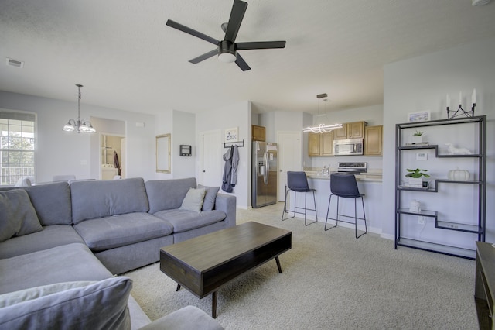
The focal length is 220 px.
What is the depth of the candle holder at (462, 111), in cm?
282.0
